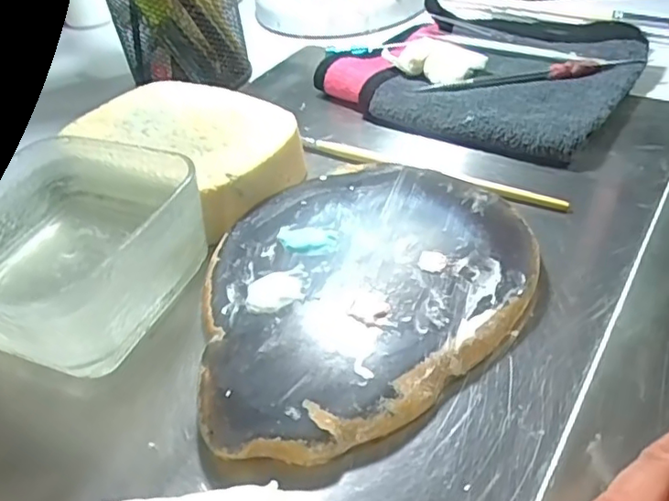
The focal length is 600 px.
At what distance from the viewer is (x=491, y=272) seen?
228 millimetres

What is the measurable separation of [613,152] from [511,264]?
0.372ft

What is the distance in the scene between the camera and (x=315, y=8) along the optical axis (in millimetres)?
452

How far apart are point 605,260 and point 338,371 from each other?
0.406ft

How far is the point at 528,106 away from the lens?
324mm

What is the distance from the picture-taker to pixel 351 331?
213 mm

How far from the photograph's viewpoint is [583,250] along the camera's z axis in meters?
0.248

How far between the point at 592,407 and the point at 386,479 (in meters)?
0.072

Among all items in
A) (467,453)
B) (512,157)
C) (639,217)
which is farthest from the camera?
(512,157)

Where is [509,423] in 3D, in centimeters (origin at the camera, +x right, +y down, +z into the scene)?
(5.6, 5.6, 19.2)

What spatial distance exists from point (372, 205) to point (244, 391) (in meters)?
0.109

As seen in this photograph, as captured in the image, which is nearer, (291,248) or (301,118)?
(291,248)

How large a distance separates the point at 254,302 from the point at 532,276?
0.350ft

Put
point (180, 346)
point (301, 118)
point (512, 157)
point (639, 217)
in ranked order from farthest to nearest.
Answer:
point (301, 118), point (512, 157), point (639, 217), point (180, 346)

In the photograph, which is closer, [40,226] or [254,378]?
[254,378]

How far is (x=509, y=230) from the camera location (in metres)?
0.248

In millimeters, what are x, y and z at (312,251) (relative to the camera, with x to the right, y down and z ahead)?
(-9, 1, 249)

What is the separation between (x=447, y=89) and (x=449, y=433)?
215mm

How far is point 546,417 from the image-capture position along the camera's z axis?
0.192 meters

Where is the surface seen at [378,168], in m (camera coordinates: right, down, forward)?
(0.022, -0.040, 0.293)

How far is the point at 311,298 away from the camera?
0.229 metres

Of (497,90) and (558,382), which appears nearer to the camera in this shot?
(558,382)

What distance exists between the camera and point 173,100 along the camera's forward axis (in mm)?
331
